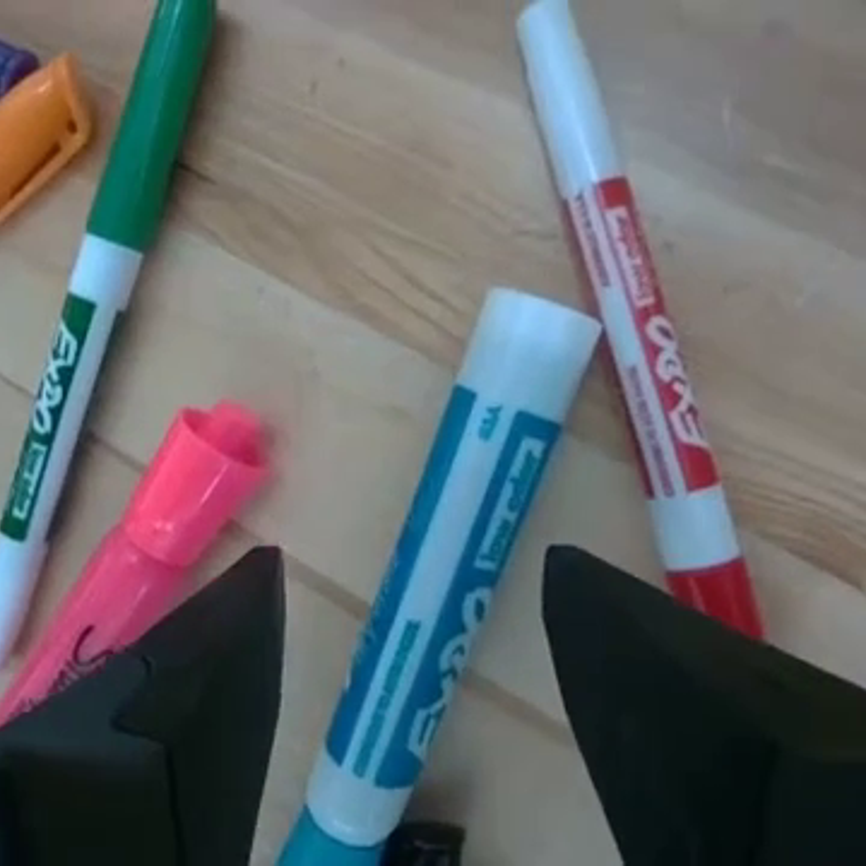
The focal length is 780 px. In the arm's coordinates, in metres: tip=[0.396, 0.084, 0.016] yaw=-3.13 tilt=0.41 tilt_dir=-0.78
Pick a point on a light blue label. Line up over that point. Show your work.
Light blue label: pixel (479, 470)
Going straight down, the gripper lands at: (428, 551)
Offset right in the picture: about 0.008 m
Offset up in the picture: about 0.013 m
Picture right, in the arm's axes = (cos(yaw), sin(yaw)) = (cos(-3.13), sin(-3.13)) = (-1.000, -0.012)
Picture up, in the arm's axes = (-sin(yaw), cos(yaw)) = (0.012, -1.000)
Move = offset right * picture right + offset up * picture up = 0.008 * (-1.000, -0.012) + 0.013 * (0.012, -1.000) = (-0.008, -0.013) m
Goal = tip + move = (0.396, 0.084) + (-0.008, -0.013) = (0.388, 0.071) m
Length of the move = sqrt((-0.008)^2 + (-0.013)^2) = 0.015 m
Lined up to begin with (within 0.02 m)? 0.015 < 0.02, so yes
